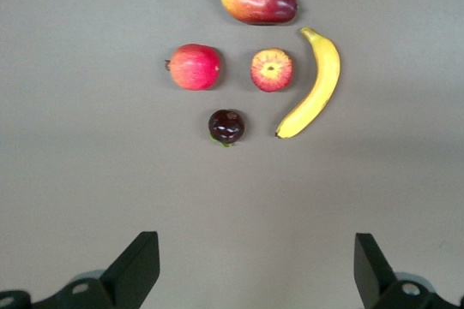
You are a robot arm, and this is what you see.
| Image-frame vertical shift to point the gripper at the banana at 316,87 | up |
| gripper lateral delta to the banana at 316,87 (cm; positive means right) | +7 |
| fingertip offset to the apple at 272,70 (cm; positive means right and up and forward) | [+0, +11, +37] |
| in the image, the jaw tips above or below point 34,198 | below |
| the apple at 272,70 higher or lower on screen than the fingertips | higher |
